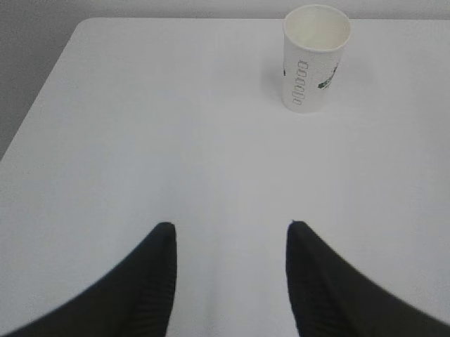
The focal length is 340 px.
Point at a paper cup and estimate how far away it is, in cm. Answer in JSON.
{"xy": [318, 29], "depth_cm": 45.5}
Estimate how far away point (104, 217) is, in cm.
39.3
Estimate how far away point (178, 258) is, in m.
0.361
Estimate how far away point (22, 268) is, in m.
0.360
